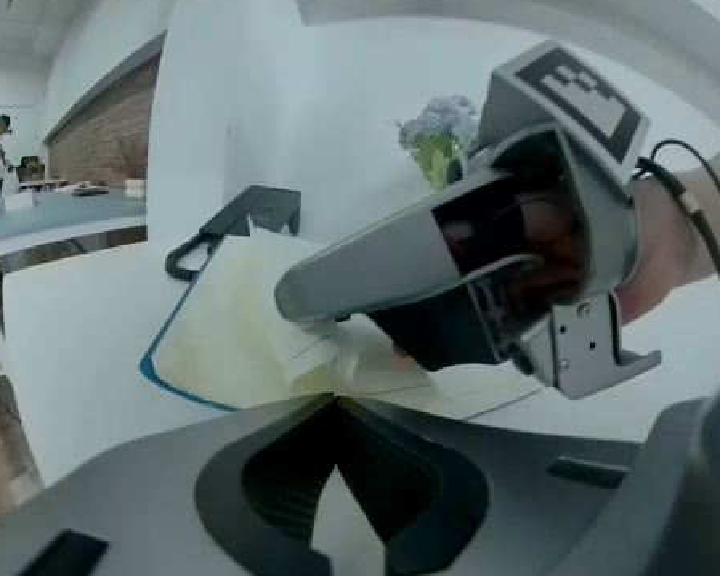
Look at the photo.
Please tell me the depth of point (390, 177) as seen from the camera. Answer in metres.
0.510 m
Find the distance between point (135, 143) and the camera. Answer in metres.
0.565 m
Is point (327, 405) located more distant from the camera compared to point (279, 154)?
no
